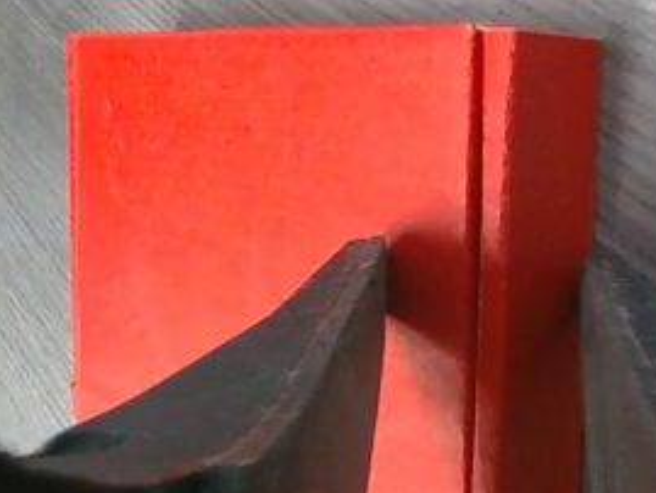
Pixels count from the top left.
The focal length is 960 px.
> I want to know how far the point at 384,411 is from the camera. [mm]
Approximately 154 mm
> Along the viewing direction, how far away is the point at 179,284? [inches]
Approximately 7.7 in
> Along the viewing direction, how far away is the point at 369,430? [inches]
Approximately 4.7 in
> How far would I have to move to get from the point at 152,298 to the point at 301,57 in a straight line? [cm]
Approximately 6.7 cm
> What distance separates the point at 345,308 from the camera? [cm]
Approximately 11.5 cm
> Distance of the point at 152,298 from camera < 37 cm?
Yes
